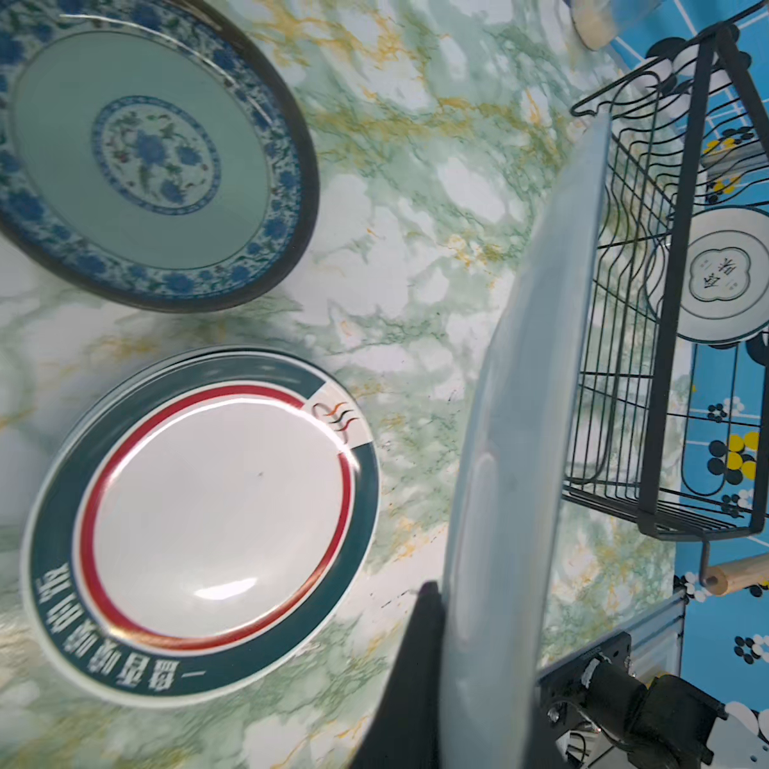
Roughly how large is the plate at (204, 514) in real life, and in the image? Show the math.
Physical size ≈ 18.1 cm
Opposite edges: (65, 443), (332, 612)
Size in pixels = sqrt((332 - 65)^2 + (612 - 443)^2) = 316 px
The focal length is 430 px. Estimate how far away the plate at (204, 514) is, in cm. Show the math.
Distance = focal length * physical size / size in pixels = 430 * 18.1 / 316 = 24.6 cm
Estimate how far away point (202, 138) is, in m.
0.230
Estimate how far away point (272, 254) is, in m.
0.250
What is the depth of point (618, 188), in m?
0.579
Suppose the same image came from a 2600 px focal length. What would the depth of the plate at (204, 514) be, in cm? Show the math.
Distance = focal length * physical size / size in pixels = 2600 * 18.1 / 316 = 148.9 cm
